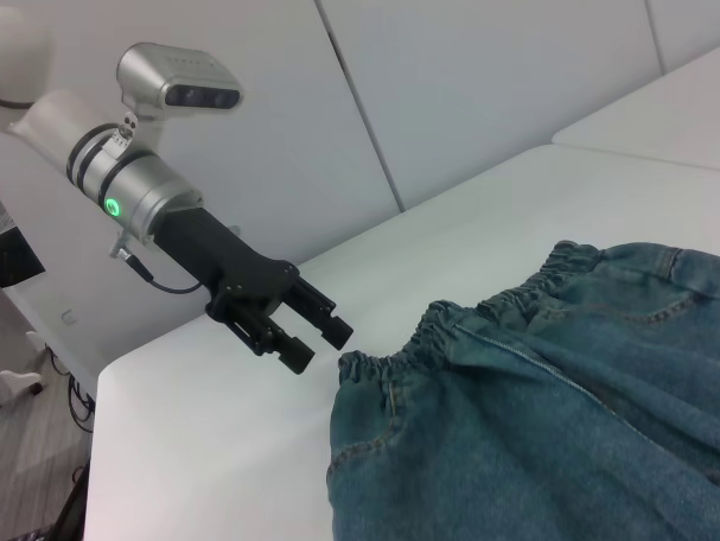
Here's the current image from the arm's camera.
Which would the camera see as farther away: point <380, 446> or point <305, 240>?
Point <305, 240>
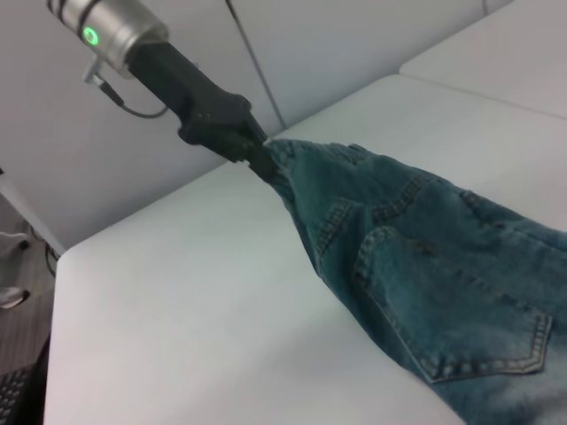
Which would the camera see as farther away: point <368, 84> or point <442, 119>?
Point <368, 84>
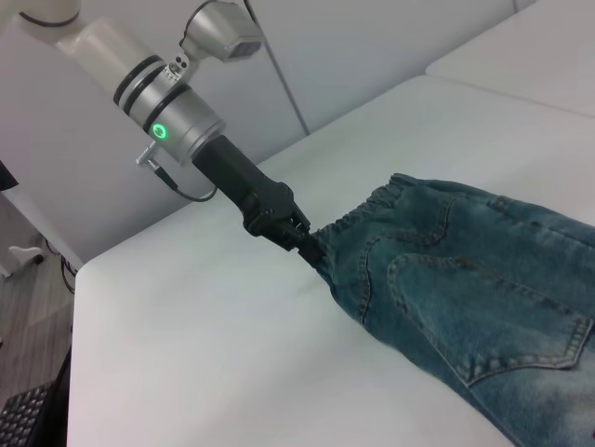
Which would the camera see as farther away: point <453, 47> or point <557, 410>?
Point <453, 47>
